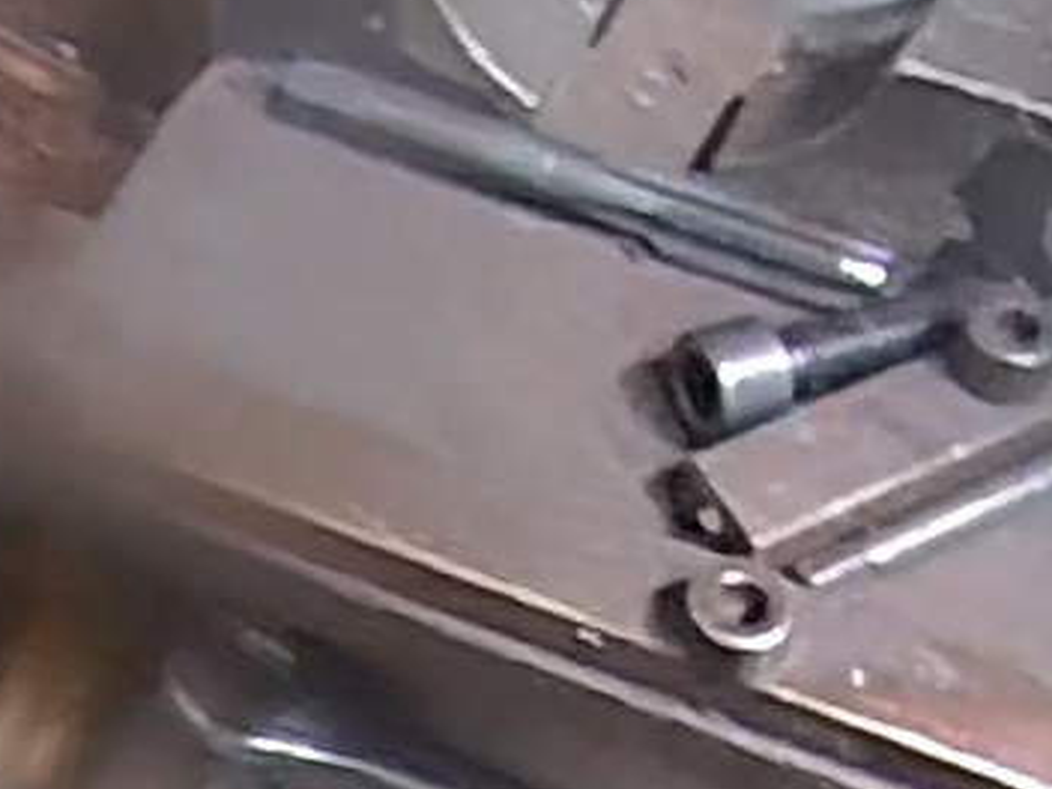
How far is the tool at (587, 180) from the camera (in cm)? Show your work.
Edges: (268, 72), (891, 292)
Actual size parallel to the image plane ≈ 9.1 cm
Size in pixels = √((891 − 268)² + (292 − 72)²) = 661 px
Focal length ≈ 2040 px
Depth = focal length × actual size ÷ size in pixels = 2040 × 9.1 ÷ 661 = 28.1 cm
